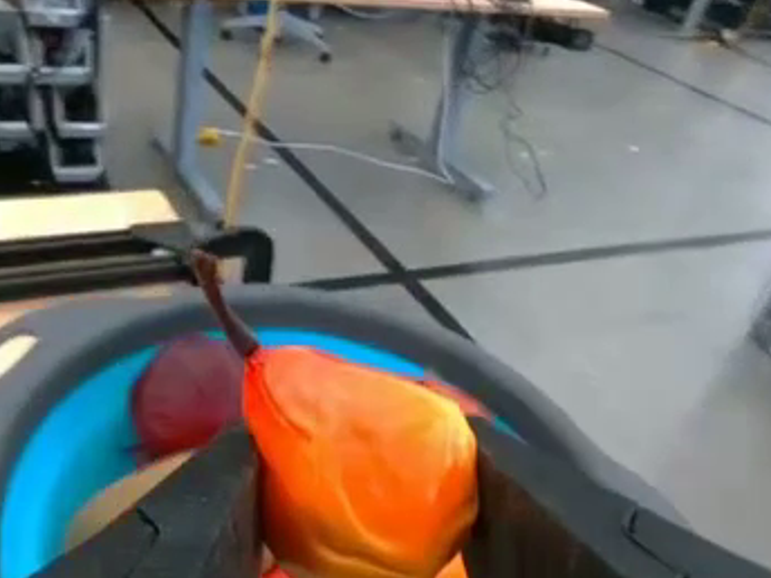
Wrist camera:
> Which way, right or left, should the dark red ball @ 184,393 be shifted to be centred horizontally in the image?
Right.
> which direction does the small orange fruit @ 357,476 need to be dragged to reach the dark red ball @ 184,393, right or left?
Left.
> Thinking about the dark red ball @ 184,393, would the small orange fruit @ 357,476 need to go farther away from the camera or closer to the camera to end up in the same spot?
Farther.
